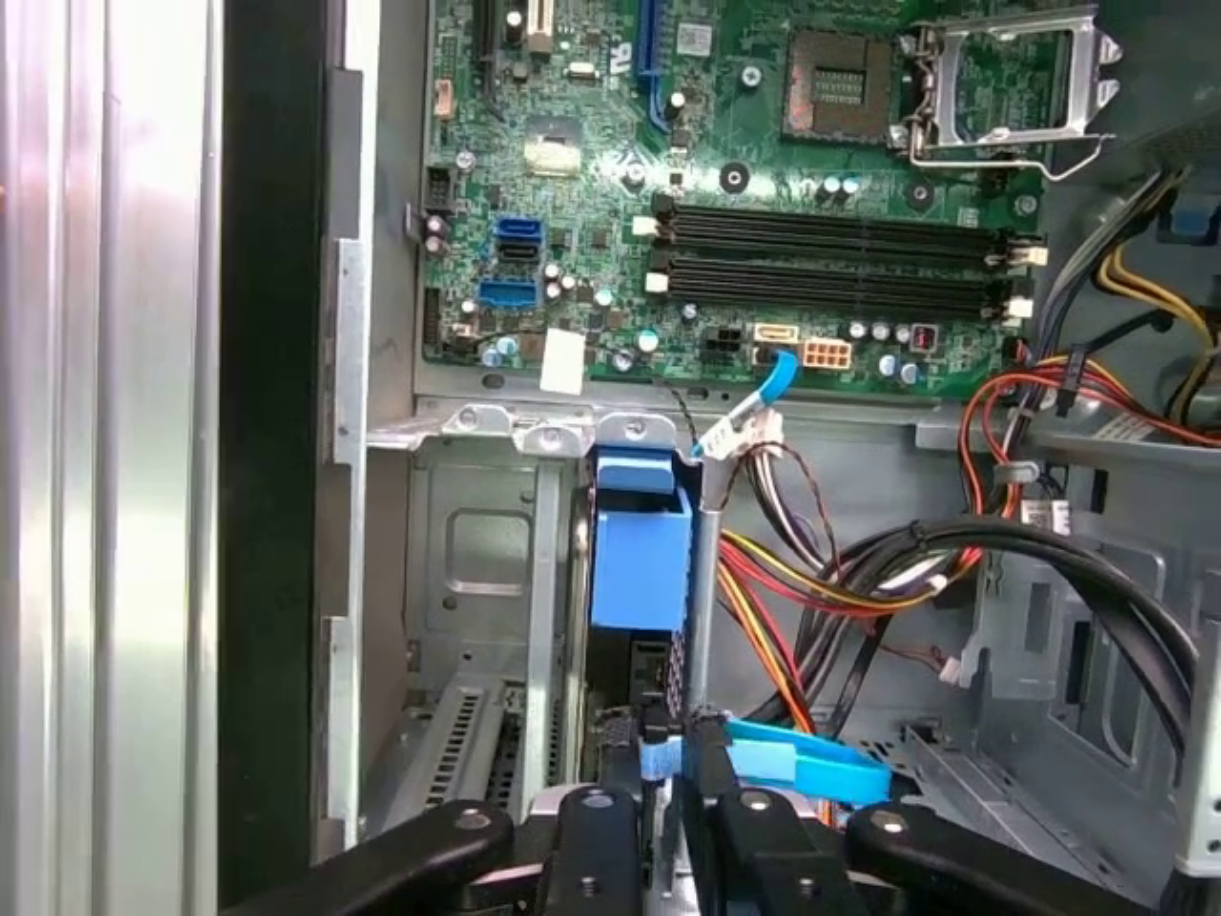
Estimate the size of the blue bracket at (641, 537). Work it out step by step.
Actual size ≈ 4.1 cm
Opposite edges: (639, 627), (645, 448)
Size in the image = √((645 - 639)² + (627 - 448)²) = 179 px
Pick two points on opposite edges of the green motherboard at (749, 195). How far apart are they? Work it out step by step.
Actual size ≈ 24.8 cm
Opposite edges: (424, 191), (1040, 200)
Size in the image = √((1040 - 424)² + (200 - 191)²) = 616 px
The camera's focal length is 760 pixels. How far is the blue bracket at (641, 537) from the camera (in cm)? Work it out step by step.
Depth = focal length × actual size / size in the image = 760 × 4.1 / 179 = 17.4 cm
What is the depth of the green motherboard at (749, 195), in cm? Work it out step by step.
Depth = focal length × actual size / size in the image = 760 × 24.8 / 616 = 30.6 cm
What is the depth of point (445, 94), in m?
0.292
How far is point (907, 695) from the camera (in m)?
0.341
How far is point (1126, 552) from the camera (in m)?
0.247
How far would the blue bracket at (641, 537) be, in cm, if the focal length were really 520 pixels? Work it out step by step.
Depth = focal length × actual size / size in the image = 520 × 4.1 / 179 = 11.9 cm
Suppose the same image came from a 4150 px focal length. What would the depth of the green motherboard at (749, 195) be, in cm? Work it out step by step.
Depth = focal length × actual size / size in the image = 4150 × 24.8 / 616 = 167.1 cm
